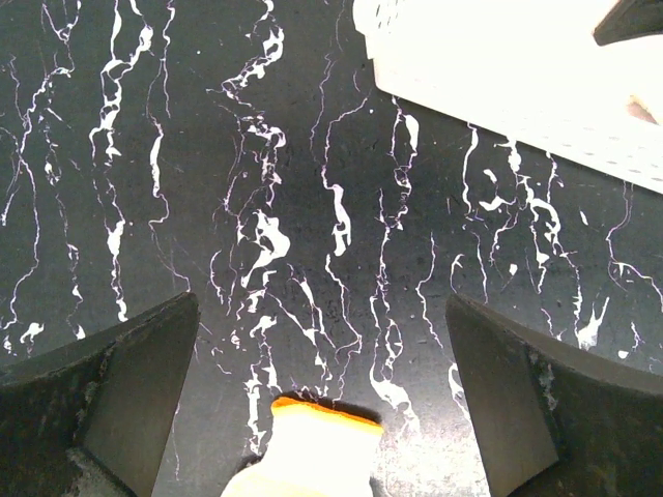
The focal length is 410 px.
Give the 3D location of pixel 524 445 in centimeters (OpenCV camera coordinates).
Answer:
(4.6, 4.4, 9.2)

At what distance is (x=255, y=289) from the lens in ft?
0.995

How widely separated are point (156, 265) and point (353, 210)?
157 mm

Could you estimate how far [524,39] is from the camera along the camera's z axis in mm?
279

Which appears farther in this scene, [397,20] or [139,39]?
[139,39]

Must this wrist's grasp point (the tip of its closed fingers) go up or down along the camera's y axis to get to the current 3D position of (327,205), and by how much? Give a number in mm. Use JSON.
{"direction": "up", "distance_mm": 53}

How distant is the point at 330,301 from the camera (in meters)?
0.296

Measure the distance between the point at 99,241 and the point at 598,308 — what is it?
37.1 cm

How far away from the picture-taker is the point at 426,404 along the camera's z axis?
11.21 inches

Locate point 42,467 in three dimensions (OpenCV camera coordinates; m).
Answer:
(-0.049, 0.038, 0.070)

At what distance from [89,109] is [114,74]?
0.035 m

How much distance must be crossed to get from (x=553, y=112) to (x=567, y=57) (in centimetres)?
8.3

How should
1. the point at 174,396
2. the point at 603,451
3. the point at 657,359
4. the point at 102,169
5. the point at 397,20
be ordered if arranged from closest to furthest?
the point at 603,451 → the point at 174,396 → the point at 397,20 → the point at 657,359 → the point at 102,169

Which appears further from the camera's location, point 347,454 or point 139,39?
point 139,39

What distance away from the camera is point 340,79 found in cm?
30.4

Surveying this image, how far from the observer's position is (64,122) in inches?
12.96

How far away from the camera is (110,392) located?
90mm

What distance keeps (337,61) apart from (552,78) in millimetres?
152

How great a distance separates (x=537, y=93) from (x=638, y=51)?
0.123 m

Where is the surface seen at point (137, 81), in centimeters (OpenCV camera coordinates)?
(-15.0, -13.7, 32.3)

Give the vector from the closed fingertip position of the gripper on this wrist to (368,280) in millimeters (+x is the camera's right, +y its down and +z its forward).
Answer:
(33, 1, 145)

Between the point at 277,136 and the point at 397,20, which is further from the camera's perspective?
the point at 277,136

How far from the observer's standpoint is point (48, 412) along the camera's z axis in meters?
0.070

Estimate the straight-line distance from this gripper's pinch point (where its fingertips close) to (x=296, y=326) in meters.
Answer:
0.154

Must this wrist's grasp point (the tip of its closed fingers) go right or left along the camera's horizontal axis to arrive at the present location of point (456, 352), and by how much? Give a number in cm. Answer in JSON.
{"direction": "right", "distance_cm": 4.7}

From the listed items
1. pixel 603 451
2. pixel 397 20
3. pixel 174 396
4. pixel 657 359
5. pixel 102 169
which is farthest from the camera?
pixel 102 169

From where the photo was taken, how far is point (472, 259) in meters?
0.286
